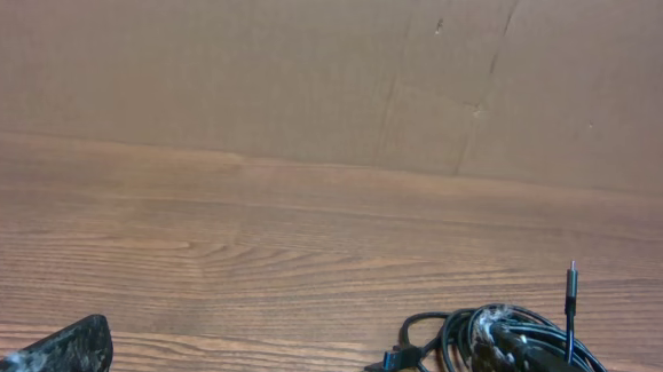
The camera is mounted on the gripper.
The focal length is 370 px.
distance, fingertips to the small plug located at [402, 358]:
8.4 inches
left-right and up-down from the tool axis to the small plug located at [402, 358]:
3.1 inches right, 6.0 inches down
